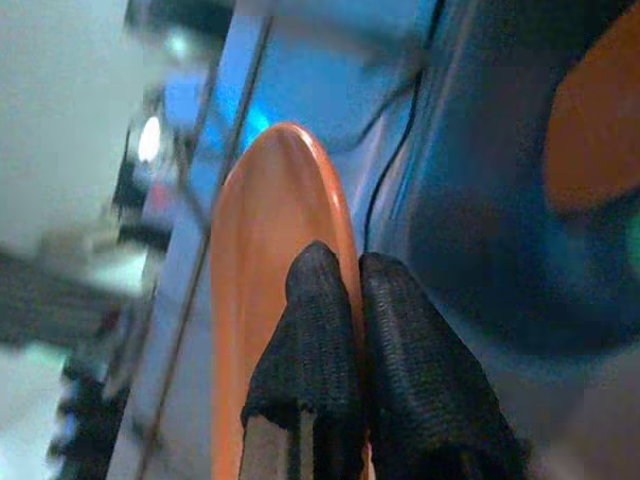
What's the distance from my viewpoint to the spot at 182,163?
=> 50.8 centimetres
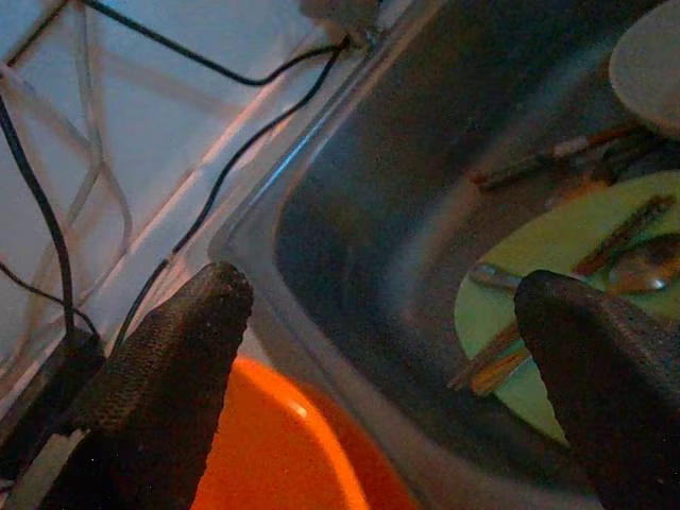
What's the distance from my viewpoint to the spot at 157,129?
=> 40.0 centimetres
